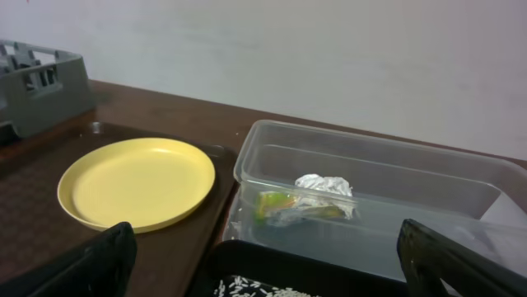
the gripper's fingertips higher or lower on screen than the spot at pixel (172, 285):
higher
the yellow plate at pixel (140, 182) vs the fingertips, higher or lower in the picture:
higher
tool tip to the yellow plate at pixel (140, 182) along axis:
23.4 cm
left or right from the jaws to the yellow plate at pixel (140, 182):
left
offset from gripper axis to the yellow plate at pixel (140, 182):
left: 16.4 cm; down: 12.1 cm
